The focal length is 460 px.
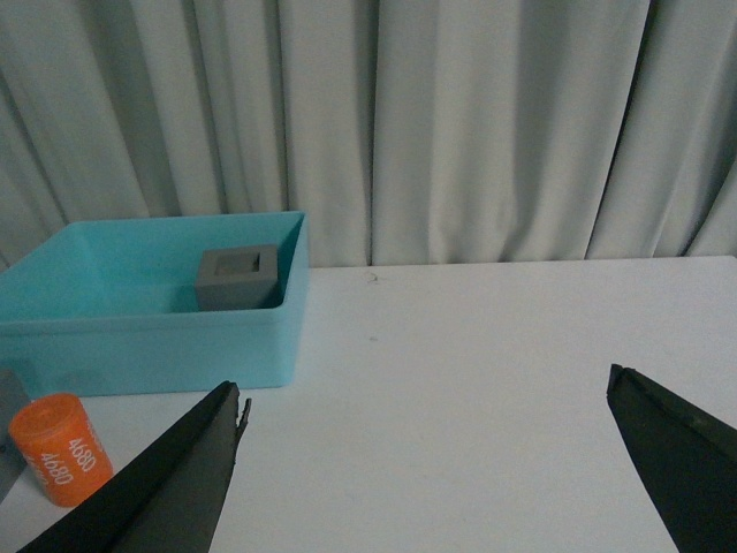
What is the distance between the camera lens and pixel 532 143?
1.944ft

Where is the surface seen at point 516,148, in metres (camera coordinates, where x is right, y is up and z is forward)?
(0.194, 0.177, 0.603)

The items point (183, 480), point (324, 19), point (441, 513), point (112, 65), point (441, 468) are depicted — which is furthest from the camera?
point (112, 65)

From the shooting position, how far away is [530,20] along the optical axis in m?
0.520

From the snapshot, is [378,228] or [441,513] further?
[378,228]

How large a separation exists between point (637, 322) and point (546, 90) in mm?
303

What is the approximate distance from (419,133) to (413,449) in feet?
1.224

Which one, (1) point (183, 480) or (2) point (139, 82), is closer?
(1) point (183, 480)

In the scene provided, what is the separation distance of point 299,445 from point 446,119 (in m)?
0.411

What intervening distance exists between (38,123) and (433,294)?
1.783 feet

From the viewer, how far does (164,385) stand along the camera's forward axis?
46.1 cm

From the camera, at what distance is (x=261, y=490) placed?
0.373 meters

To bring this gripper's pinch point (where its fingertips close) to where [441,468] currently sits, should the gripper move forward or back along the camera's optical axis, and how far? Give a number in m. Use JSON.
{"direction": "forward", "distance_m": 0.287}

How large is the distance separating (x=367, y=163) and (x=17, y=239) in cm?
52.9

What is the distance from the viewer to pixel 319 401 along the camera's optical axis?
458 millimetres

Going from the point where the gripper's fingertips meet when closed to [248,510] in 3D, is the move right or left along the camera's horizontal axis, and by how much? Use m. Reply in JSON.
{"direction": "left", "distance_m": 0.103}

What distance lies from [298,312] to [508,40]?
0.398 meters

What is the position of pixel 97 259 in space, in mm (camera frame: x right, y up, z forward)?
(-379, 31, 634)

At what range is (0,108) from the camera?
56.1cm

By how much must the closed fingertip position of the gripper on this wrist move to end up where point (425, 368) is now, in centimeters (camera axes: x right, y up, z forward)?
(5.3, -7.1, 39.6)

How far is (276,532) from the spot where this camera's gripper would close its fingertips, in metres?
0.303

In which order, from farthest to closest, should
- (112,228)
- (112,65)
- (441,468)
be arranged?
(112,228) > (112,65) > (441,468)

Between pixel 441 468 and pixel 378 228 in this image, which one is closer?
pixel 441 468

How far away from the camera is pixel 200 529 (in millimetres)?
82

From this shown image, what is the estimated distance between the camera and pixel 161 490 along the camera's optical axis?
0.069 m

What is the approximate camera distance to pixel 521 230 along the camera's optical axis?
66.5 cm

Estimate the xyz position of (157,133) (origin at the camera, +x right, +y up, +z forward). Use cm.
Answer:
(-27.6, 19.3, 59.2)
